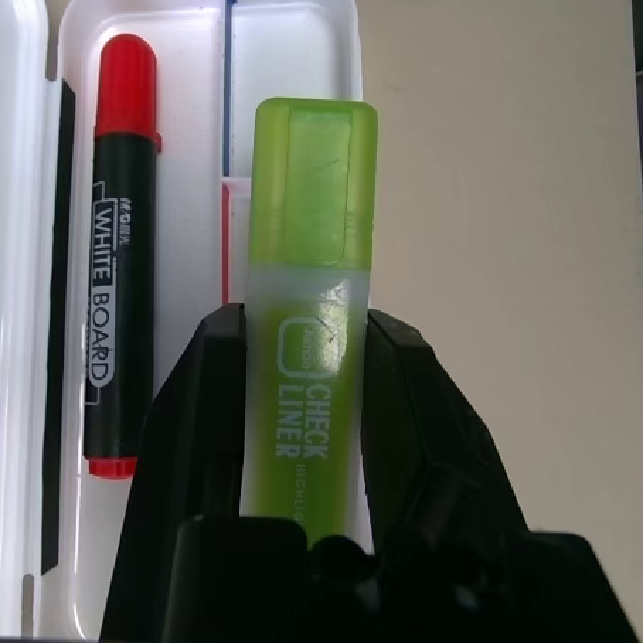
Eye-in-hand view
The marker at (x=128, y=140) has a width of 1.7 centimeters.
